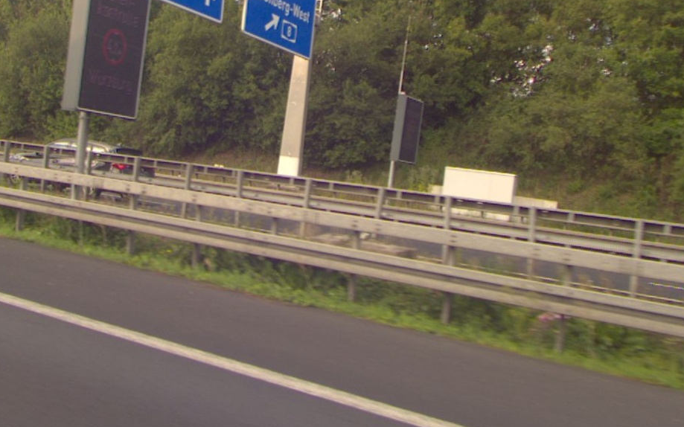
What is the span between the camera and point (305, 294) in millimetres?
9985

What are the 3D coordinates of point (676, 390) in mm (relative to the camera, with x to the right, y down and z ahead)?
(3253, 1668, 7734)

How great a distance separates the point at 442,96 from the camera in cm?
3271

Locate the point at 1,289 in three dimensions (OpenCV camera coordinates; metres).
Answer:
(-3.57, 0.78, 7.38)

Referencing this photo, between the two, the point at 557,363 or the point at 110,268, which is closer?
the point at 557,363

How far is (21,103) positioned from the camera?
4118 cm

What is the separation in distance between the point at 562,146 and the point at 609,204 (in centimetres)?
265

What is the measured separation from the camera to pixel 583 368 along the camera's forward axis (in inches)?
315

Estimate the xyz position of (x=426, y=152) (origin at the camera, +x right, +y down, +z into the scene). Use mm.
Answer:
(3691, -2665, 33651)

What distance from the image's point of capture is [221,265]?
37.5 ft

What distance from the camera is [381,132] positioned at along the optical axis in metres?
34.1

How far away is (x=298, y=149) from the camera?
30.0m

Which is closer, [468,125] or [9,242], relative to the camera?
[9,242]

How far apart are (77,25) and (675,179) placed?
2346cm

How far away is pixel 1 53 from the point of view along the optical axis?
42.6 metres

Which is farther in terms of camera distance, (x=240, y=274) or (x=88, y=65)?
(x=88, y=65)

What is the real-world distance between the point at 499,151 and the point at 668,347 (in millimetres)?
21808

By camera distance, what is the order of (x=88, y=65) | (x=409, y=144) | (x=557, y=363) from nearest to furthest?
1. (x=557, y=363)
2. (x=88, y=65)
3. (x=409, y=144)

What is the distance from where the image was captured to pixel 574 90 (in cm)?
3133

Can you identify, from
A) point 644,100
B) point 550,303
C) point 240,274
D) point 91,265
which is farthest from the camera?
point 644,100

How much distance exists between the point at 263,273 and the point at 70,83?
538cm

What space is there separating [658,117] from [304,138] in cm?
1415

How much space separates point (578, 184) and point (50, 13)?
3438cm
